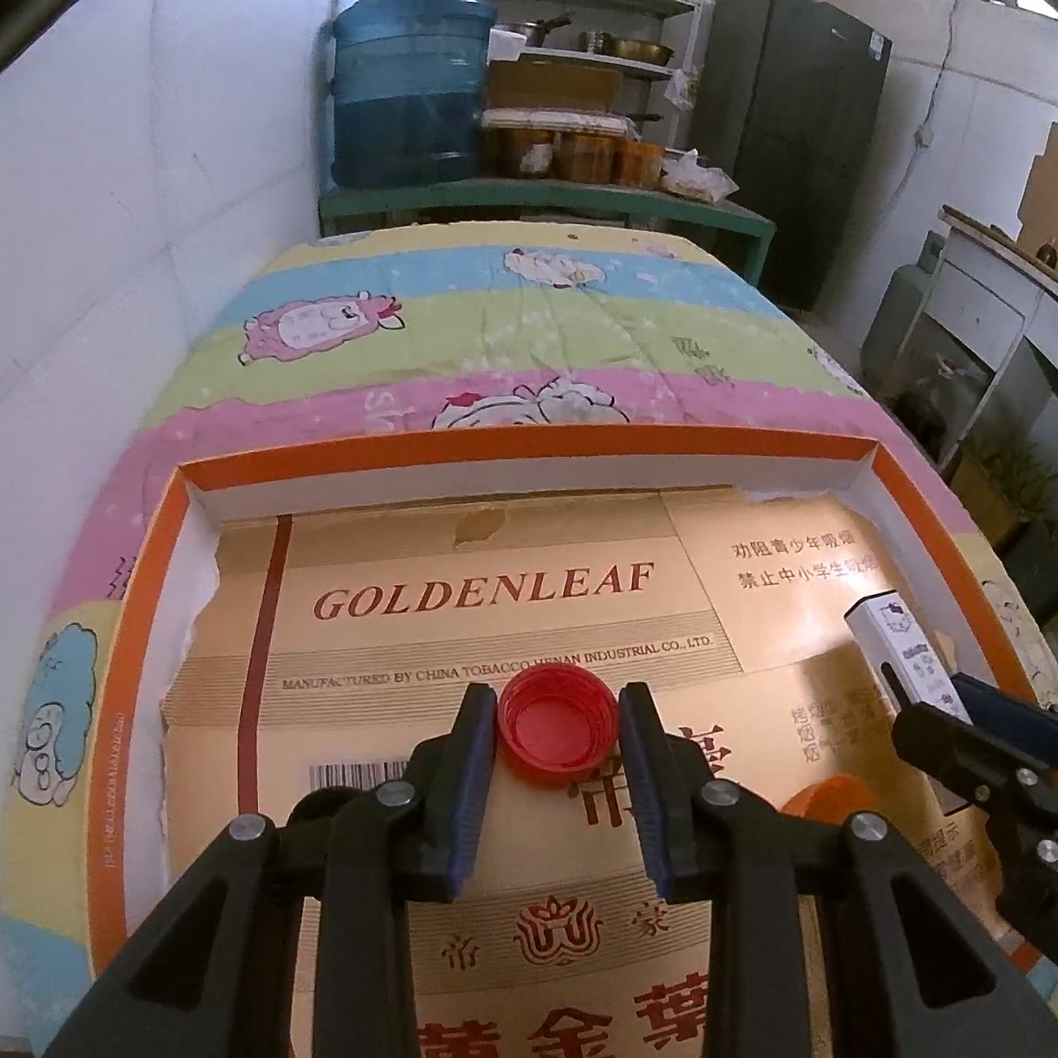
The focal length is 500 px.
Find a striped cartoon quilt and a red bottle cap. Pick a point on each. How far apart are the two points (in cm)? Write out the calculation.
Striped cartoon quilt: at (534, 326), depth ≈ 28.6 cm
Red bottle cap: at (558, 721), depth ≈ 12.5 cm
Difference in the image plane ≈ 19.1 cm
Depth difference = 28.6 - 12.5 = 16.1 cm
Distance = √(difference in the image plane² + depth difference²) = √(19.1² + 16.1²) = 25.0 cm
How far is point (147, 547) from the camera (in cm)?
11.7
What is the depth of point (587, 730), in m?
0.124
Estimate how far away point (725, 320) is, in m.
0.341
